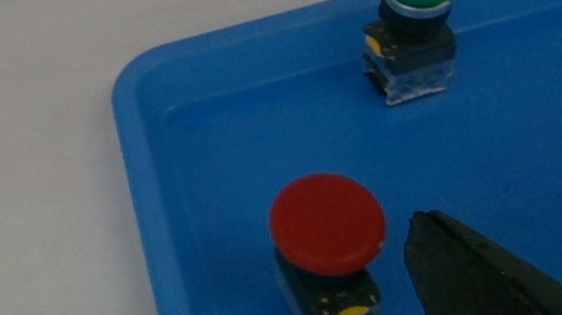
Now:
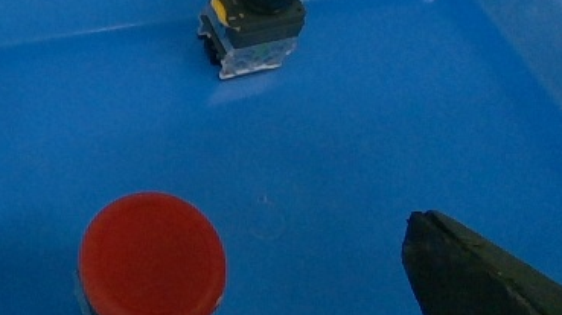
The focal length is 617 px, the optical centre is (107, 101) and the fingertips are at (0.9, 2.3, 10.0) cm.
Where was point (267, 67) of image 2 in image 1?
[432, 91]
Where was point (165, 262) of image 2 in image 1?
[334, 218]
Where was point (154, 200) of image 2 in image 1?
[322, 177]
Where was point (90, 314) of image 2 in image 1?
[282, 268]
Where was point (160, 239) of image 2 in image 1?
[329, 203]
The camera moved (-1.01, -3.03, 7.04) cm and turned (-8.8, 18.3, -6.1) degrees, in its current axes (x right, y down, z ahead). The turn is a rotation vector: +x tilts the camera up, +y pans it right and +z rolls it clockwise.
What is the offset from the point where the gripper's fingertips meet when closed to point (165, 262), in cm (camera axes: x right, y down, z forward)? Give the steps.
In image 1: (334, 218)
Lens distortion: small
Without the rotation = (334, 218) rotated by (8.8, -18.3, 6.1) degrees = (118, 129)
Disparity in y = 129 - 262 = -133 px
Pixels from centre = 129 - 101 = 28 px
Depth = (focal length * move down - pixels from centre * move ahead) / disparity = (617 * (-3.03) - 28 * 7.04) / (-133) = (-1869.51 - 197.12) / (-133) = -2066.63 / (-133) = 15.5 cm
Right of the camera = (x - centre x) * depth / focal length = (165 - 107) * 15.5 / 617 = 1.5 cm
Down from the camera = (y - centre y) * depth / focal length = (262 - 101) * 15.5 / 617 = 4.0 cm
Offset = (right, down, depth) - fingertips = (1.5, 4.0, 15.5) - (0.9, 2.3, 10.0) = (0.6, 1.7, 5.5) cm
Would the fingertips close on that exact spot? no
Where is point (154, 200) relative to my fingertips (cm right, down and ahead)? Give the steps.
In image 1: (322, 177)
Lens distortion: small
Without the rotation = (322, 177) rotated by (8.8, -18.3, 6.1) degrees = (112, 91)
Disparity in y = 91 - 200 = -109 px
Pixels from centre = 91 - 101 = -10 px
Depth = (focal length * move down - pixels from centre * move ahead) / disparity = (617 * (-3.03) - (-10) * 7.04) / (-109) = (-1869.51 - (-70.4)) / (-109) = -1799.11 / (-109) = 16.5 cm
Right of the camera = (x - centre x) * depth / focal length = (154 - 107) * 16.5 / 617 = 1.3 cm
Down from the camera = (y - centre y) * depth / focal length = (200 - 101) * 16.5 / 617 = 2.6 cm
Offset = (right, down, depth) - fingertips = (1.3, 2.6, 16.5) - (0.9, 2.3, 10.0) = (0.4, 0.3, 6.5) cm
Would the fingertips close on that exact spot? no
